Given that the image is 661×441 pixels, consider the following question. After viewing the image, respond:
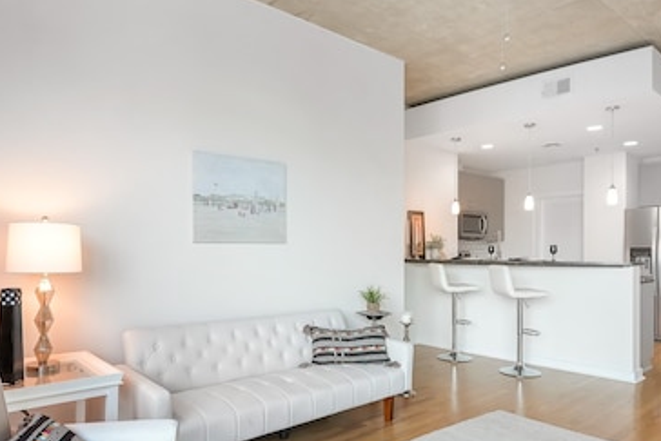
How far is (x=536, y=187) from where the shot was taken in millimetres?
8591

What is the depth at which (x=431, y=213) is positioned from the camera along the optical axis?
704cm

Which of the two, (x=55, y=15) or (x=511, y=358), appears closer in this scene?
(x=55, y=15)

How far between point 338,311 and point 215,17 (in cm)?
238

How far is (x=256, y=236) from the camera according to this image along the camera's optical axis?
379 centimetres

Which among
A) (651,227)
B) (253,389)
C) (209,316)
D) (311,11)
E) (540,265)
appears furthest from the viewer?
(651,227)

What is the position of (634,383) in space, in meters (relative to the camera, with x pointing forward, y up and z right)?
(4.51, -1.50, 2.76)

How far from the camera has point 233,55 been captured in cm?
379

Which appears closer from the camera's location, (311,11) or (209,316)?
(209,316)

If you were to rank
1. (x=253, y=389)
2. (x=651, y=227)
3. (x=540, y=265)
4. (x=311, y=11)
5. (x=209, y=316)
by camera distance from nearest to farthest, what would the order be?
(x=253, y=389)
(x=209, y=316)
(x=311, y=11)
(x=540, y=265)
(x=651, y=227)

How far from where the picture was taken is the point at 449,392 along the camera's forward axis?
4223 mm

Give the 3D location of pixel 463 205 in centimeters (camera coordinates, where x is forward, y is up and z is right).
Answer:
(813, 20, 212)

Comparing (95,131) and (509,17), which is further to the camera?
(509,17)

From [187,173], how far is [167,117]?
0.38 metres

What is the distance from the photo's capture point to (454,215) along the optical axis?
7.25 m

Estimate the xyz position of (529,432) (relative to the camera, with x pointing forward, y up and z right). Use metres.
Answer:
(3.25, -1.42, 1.32)

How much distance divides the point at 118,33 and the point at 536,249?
7.39 metres

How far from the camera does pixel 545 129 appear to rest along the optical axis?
19.9 feet

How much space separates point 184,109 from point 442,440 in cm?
276

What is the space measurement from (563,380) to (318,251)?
8.61 ft

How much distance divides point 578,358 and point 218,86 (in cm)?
423

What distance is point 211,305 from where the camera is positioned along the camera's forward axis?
3522mm

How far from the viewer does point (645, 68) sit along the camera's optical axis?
4708mm
